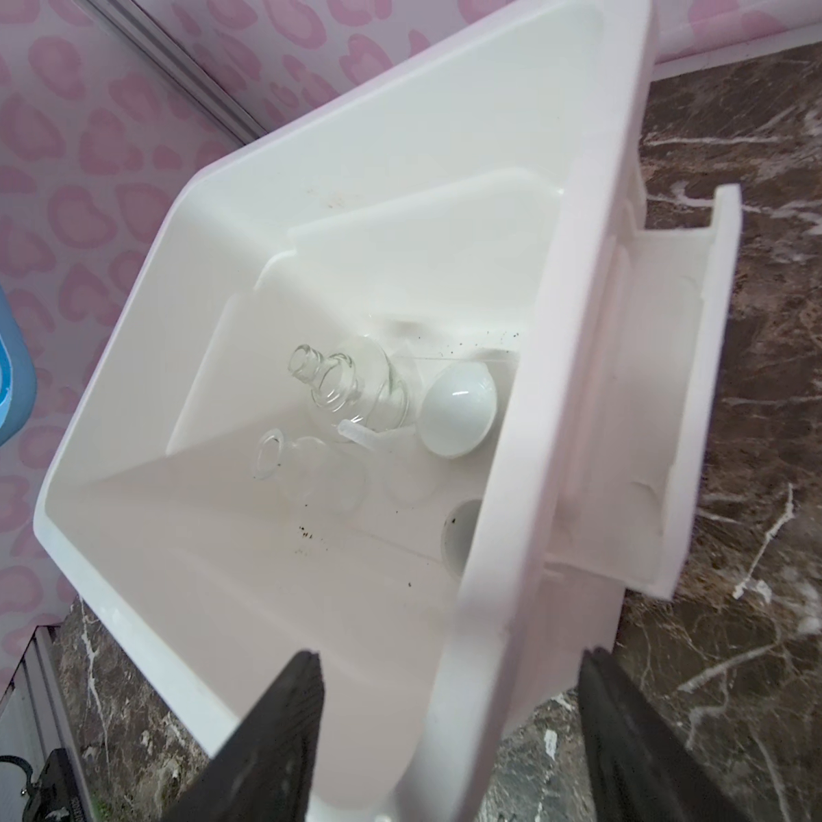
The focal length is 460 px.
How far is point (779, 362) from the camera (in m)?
0.230
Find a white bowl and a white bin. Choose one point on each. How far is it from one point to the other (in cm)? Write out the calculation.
White bowl: at (457, 415), depth ~ 33.2 cm
White bin: at (433, 218), depth ~ 25.8 cm
Gap across the image ~ 10.5 cm
Depth gap = 33.2 - 25.8 = 7.4 cm
Straight-line distance = sqrt(gap across the image**2 + depth gap**2) = sqrt(10.5**2 + 7.4**2) = 12.8 cm
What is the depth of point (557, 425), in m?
0.108
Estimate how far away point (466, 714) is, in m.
0.097
